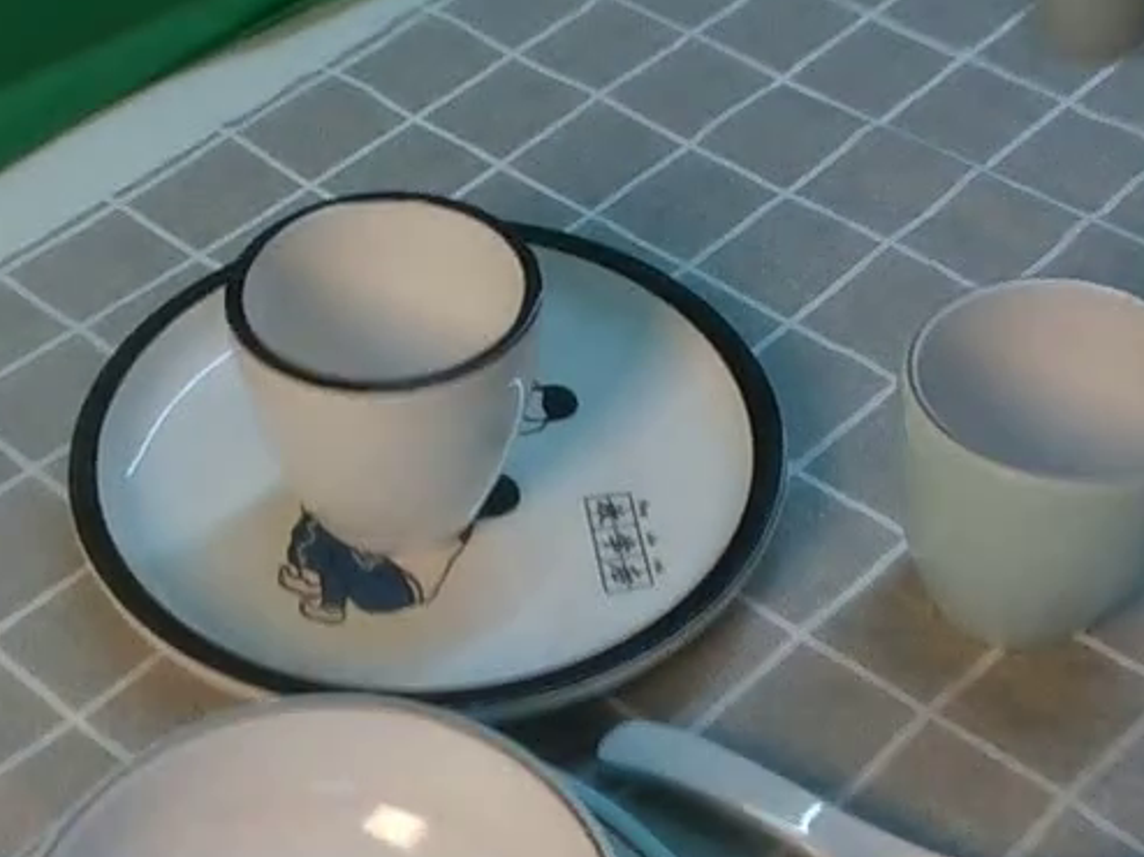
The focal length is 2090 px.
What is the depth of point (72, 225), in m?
0.663
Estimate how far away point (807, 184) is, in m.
0.665
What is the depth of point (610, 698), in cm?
52.8
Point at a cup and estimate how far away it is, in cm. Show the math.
Location: (1050, 369)
Edges: (1036, 644), (1061, 281)
Size in pixels = √((1061 − 1036)² + (644 − 281)²) = 364 px
True size ≈ 9.0 cm
Distance from the camera = focal length × true size / size in pixels = 2090 × 9.0 / 364 = 51.7 cm
